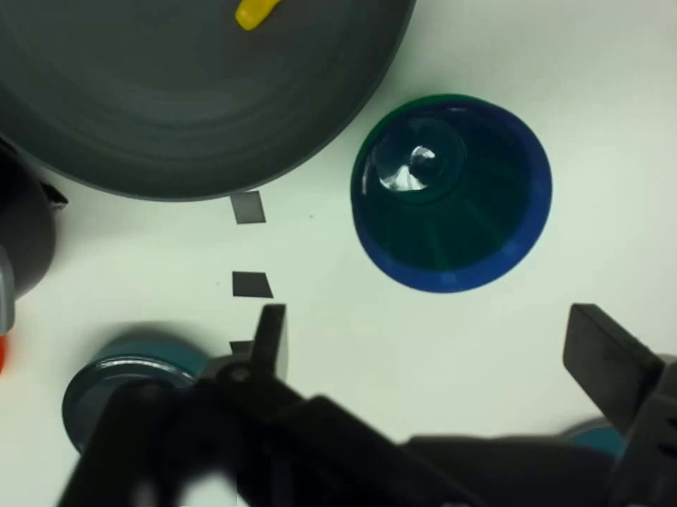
- distance camera to pixel <675, 381>: 11 cm
- pixel <635, 98> distance to camera: 27 cm
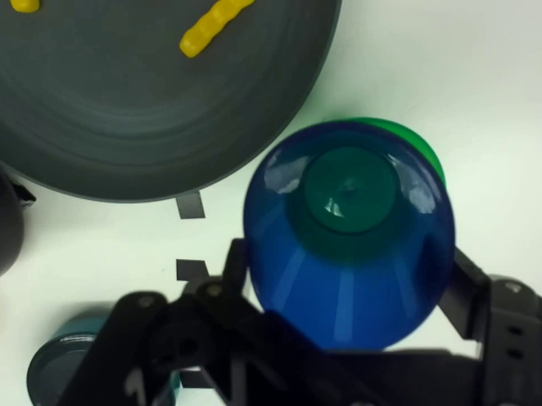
- distance camera to pixel <93, 94>: 26 cm
- pixel <499, 314> distance to camera: 10 cm
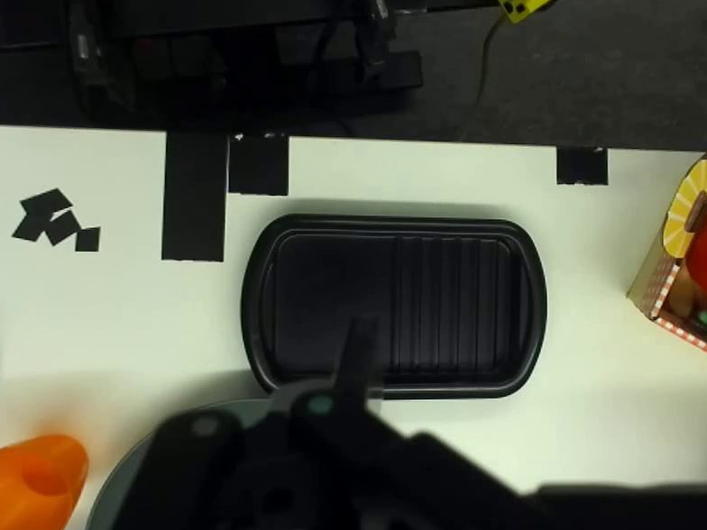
- distance camera to pixel <411, 315>: 57 cm
- pixel <701, 117> distance to camera: 136 cm
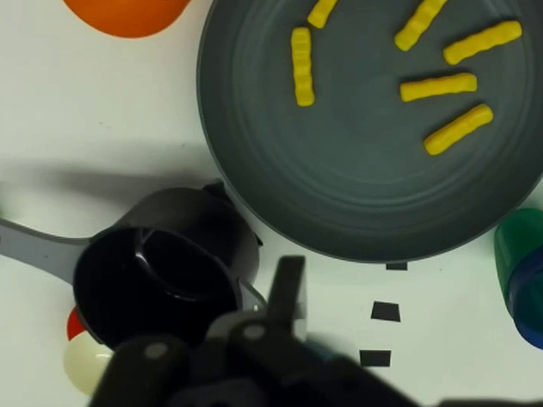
- distance camera to pixel <401, 148>: 41 cm
- pixel <378, 65> distance to camera: 39 cm
